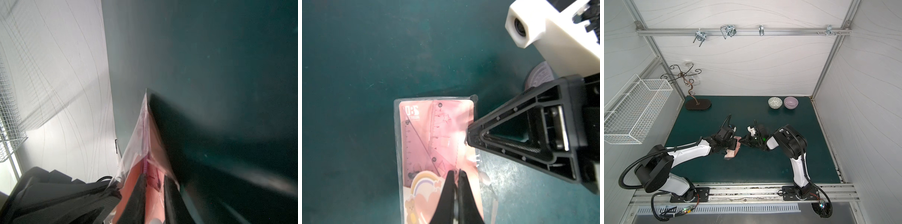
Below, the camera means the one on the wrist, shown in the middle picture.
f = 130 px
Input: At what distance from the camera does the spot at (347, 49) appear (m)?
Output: 0.133
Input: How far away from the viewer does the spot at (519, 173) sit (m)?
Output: 0.145
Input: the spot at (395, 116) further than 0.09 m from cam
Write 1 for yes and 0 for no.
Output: 1
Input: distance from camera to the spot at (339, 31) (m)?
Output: 0.133
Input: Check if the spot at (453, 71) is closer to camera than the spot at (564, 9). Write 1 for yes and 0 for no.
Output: 0
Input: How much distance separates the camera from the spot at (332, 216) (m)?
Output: 0.120
